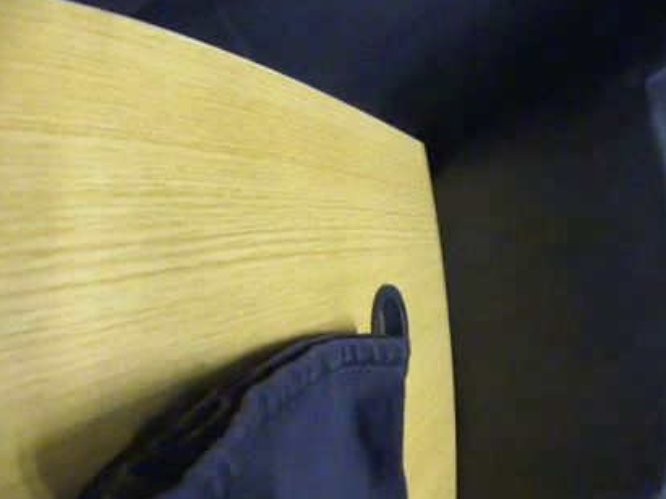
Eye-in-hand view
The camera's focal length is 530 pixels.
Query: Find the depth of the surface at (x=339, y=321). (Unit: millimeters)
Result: Around 257 mm.
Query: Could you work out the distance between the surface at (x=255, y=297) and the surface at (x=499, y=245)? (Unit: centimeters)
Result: Somewhere around 26.6 cm.
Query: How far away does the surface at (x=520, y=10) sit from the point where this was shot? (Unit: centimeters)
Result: Approximately 38.0 cm.
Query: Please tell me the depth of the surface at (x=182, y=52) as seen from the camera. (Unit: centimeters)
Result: It's about 17.9 cm away.
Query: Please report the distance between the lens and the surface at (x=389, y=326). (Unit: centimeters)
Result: 29.8 cm from the camera.
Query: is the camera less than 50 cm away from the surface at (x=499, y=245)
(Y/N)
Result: Y
